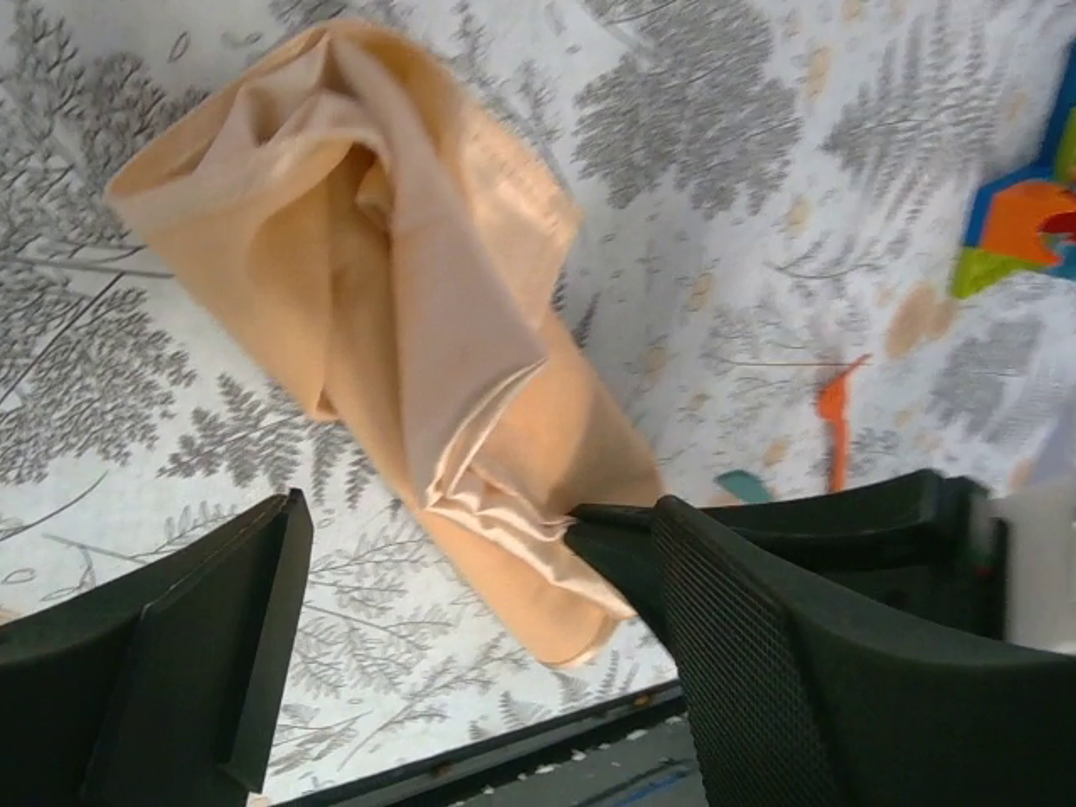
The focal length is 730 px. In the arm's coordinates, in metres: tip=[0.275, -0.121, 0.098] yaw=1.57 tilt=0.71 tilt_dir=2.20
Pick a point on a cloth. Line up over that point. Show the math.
Cloth: at (356, 218)
Spot straight below the gripper: (357, 403)
Error right in the picture ≈ 0.004 m
Error up in the picture ≈ 0.047 m
Picture right, in the arm's axes = (cos(yaw), sin(yaw)) = (cos(1.57), sin(1.57)) = (0.001, 1.000)
Picture up, in the arm's axes = (-sin(yaw), cos(yaw)) = (-1.000, 0.001)
Move = error right × picture right + error up × picture up = 0.004 × (0.001, 1.000) + 0.047 × (-1.000, 0.001) = (-0.047, 0.004) m
New position = tip + move = (0.275, -0.121) + (-0.047, 0.004) = (0.228, -0.117) m
Length of the move = √((-0.047)² + 0.004²) = 0.047 m
Lined up already (within 0.02 m)? 0.047 ≥ 0.02, so no
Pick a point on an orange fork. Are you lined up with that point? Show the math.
Orange fork: at (832, 403)
Spot straight below the gripper: (357, 403)
Error right in the picture ≈ 0.289 m
Error up in the picture ≈ -0.093 m
Picture right, in the arm's axes = (cos(yaw), sin(yaw)) = (cos(1.57), sin(1.57)) = (0.001, 1.000)
Picture up, in the arm's axes = (-sin(yaw), cos(yaw)) = (-1.000, 0.001)
Move = error right × picture right + error up × picture up = 0.289 × (0.001, 1.000) + (-0.093) × (-1.000, 0.001) = (0.093, 0.289) m
New position = tip + move = (0.275, -0.121) + (0.093, 0.289) = (0.368, 0.168) m
Length of the move = √(0.093² + 0.289²) = 0.304 m
Lined up (within 0.02 m)? 0.304 ≥ 0.02, so no
